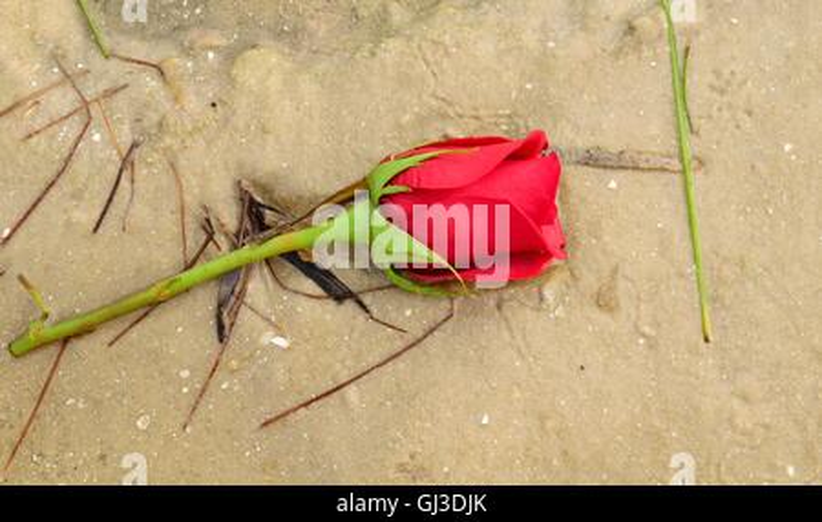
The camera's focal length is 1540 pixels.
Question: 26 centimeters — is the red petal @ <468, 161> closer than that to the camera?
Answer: No

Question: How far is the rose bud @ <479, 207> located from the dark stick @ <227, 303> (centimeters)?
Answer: 9.4 centimeters

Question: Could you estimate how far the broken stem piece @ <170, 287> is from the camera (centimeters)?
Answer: 43.9 centimeters

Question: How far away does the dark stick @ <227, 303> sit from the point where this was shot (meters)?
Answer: 0.456 meters

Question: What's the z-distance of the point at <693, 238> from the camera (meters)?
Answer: 0.453 meters

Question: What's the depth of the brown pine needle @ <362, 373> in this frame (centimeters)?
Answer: 45.2 centimeters

